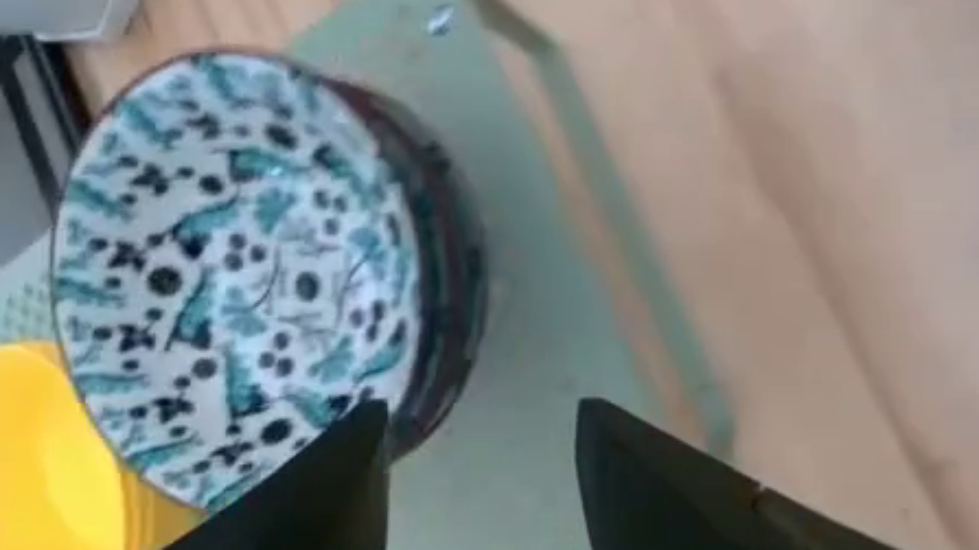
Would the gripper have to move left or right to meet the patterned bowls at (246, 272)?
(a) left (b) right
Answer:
a
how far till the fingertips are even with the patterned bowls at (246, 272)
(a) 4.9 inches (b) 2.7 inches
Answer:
a
